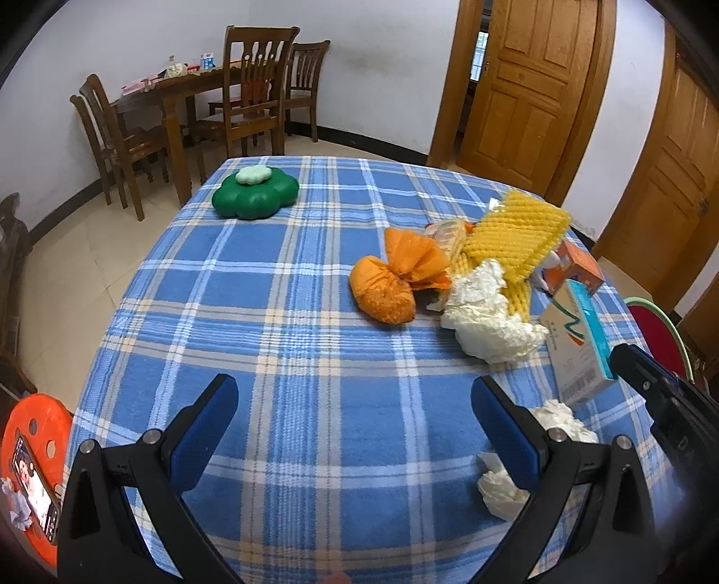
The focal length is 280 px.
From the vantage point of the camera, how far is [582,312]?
14.5cm

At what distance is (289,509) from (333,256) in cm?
18.8

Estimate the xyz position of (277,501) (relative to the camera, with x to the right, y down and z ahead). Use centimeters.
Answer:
(-3.9, 10.2, 10.6)

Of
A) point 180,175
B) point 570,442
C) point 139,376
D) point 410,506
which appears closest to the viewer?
point 570,442

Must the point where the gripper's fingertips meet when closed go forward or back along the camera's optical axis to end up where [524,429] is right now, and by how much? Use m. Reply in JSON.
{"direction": "back", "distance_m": 0.063}

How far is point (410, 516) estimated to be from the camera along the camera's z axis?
105 millimetres

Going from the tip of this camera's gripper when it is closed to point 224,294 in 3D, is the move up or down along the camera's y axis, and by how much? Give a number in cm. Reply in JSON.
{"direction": "up", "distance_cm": 3.7}

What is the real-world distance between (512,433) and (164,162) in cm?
231.2

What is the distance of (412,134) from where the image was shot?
5.576 feet

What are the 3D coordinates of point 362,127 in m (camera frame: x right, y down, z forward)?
(0.048, -1.322, 1.863)

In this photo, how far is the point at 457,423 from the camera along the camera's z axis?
0.142 metres

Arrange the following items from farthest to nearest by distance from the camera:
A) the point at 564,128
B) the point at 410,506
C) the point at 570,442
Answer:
1. the point at 564,128
2. the point at 410,506
3. the point at 570,442

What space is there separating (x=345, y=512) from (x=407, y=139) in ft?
6.877

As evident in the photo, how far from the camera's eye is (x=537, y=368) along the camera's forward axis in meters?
0.170

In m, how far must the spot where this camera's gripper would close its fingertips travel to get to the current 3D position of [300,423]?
0.046

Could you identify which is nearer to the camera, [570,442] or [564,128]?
[570,442]

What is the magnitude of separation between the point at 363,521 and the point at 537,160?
2.157 m

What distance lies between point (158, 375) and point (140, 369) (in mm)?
17

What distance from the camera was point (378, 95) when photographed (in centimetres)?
161.4

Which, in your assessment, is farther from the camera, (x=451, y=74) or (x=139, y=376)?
(x=451, y=74)

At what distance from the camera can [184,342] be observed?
15.9 cm

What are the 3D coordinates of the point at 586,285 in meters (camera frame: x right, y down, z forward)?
(0.220, -0.011, 0.196)

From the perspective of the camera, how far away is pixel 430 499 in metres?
0.112

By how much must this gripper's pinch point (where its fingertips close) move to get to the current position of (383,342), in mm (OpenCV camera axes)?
(18, -5, 47)

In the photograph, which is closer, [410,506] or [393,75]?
[410,506]

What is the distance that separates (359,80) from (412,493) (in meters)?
2.255

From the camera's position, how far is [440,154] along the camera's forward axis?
169.3 cm
